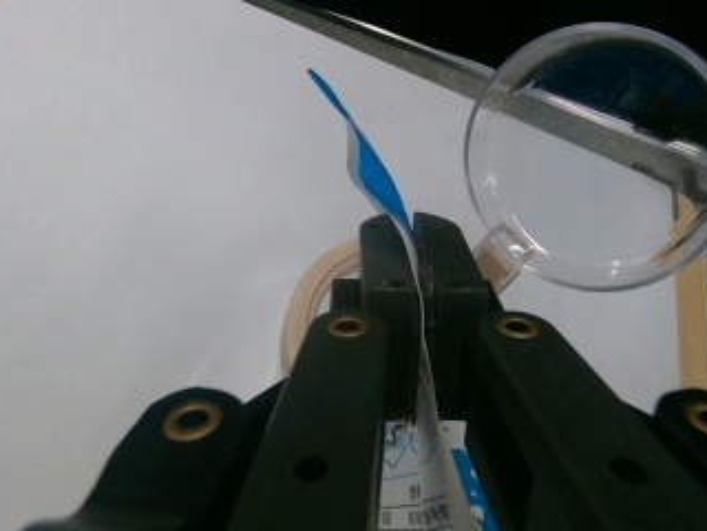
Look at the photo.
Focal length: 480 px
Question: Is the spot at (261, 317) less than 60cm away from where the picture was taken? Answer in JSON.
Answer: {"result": true}

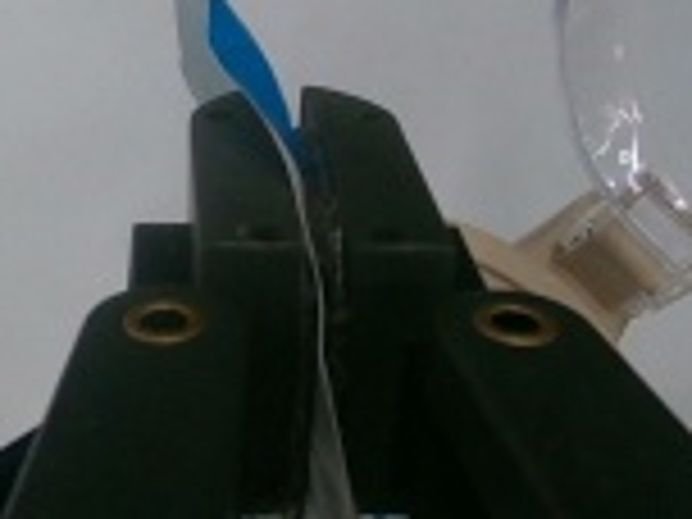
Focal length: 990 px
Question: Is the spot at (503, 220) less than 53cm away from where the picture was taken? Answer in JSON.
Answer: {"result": true}

